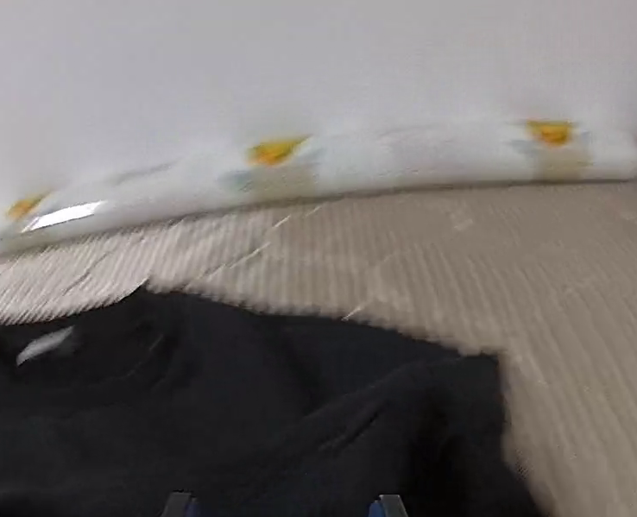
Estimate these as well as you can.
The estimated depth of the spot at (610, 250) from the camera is 14.2 in.
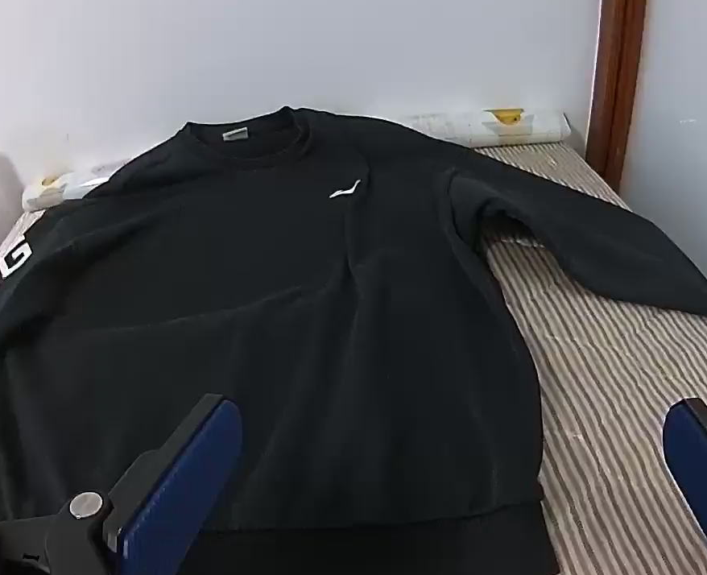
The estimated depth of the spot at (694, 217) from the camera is 23.2 in.
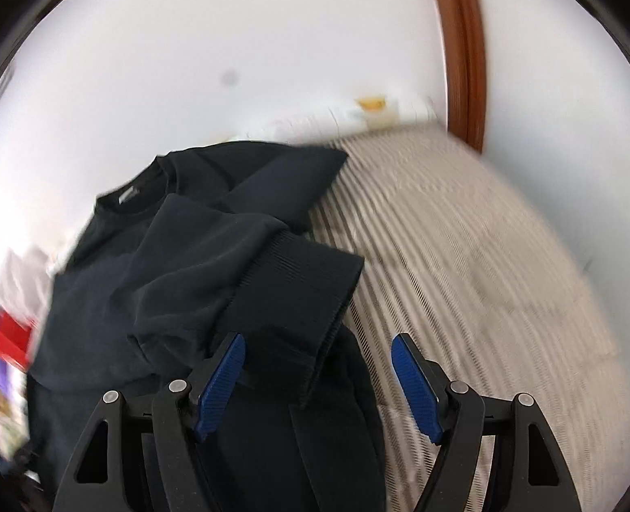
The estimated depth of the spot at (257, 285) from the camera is 5.5 in.
